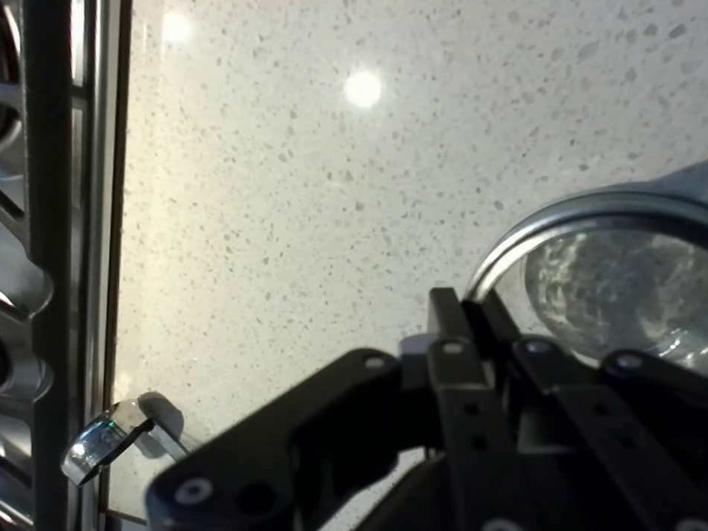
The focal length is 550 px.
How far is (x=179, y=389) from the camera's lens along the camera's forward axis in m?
0.339

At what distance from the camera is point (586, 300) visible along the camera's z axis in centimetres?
22.1

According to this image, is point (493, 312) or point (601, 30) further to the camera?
point (601, 30)

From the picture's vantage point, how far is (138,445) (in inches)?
14.54

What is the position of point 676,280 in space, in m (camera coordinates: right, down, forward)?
(0.121, 0.005, 0.204)

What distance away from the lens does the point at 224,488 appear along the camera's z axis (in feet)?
0.280

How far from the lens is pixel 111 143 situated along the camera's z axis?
289mm

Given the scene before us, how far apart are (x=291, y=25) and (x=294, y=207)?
8.0cm

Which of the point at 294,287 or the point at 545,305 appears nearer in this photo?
the point at 545,305

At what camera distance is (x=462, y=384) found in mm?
107

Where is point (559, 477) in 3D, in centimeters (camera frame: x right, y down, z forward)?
(3.4, 3.5, 8.9)

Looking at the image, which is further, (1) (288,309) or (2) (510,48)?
(1) (288,309)

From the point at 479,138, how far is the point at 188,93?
14.3 centimetres

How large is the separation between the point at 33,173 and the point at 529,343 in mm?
250

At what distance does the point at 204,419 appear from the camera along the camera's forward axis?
339 mm

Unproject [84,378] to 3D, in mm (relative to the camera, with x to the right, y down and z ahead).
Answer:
(-167, 70, 343)

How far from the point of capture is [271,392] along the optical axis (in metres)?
0.309

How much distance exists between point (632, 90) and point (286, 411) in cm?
16.8

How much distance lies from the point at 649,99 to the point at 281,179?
156mm

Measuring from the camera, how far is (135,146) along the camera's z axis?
291mm

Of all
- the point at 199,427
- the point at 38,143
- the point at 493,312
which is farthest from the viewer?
the point at 199,427

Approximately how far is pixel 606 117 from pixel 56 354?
311 mm

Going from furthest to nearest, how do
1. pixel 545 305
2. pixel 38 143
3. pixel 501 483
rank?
pixel 38 143 > pixel 545 305 > pixel 501 483
